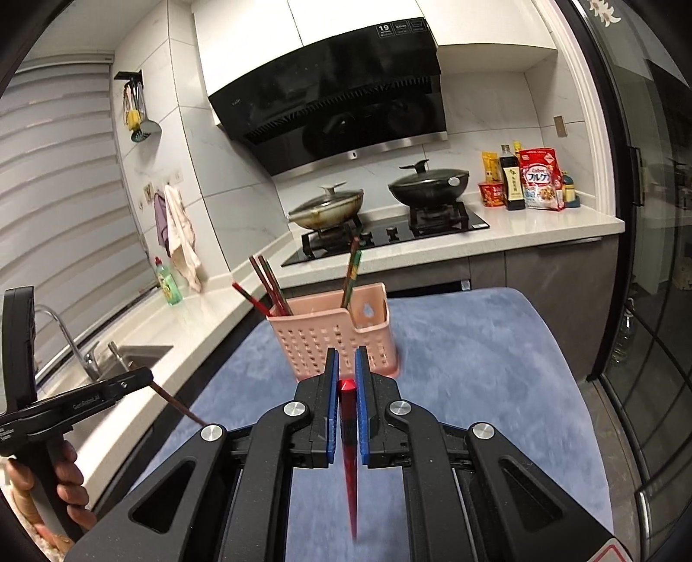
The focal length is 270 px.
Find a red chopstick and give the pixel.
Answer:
(349, 454)

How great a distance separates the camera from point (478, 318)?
492 millimetres

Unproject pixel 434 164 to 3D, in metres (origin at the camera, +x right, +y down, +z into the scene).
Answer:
(0.414, -0.607, 1.134)

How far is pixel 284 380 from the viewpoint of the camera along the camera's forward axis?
481mm

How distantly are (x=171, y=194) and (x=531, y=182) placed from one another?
140.3cm

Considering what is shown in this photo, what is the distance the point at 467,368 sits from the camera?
387mm

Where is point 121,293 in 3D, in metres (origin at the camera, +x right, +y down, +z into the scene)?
(-0.966, 0.010, 0.840)

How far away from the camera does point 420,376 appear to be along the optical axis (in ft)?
1.332

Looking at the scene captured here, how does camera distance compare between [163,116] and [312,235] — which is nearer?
[163,116]

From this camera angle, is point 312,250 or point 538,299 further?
point 312,250

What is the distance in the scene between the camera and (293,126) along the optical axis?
1005mm

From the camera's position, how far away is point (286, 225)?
4.652 feet

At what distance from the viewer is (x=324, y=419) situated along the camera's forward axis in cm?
7.6

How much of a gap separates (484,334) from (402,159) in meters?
1.004

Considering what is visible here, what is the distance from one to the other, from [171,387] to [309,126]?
1.102 meters

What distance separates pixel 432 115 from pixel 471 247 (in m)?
0.662

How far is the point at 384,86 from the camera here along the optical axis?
793mm

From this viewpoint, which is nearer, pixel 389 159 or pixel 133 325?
pixel 133 325
